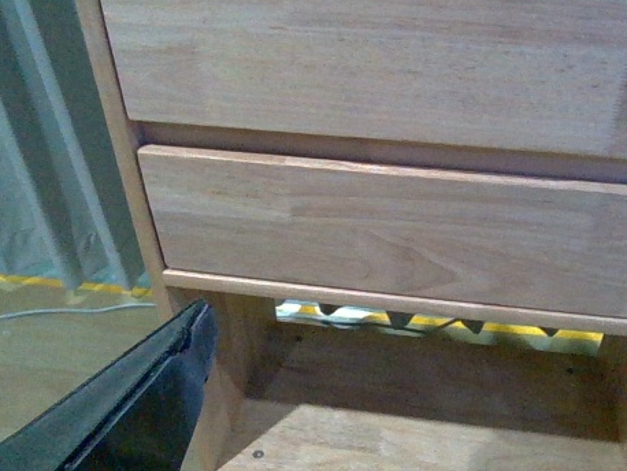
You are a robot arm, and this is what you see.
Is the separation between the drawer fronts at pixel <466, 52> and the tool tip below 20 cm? no
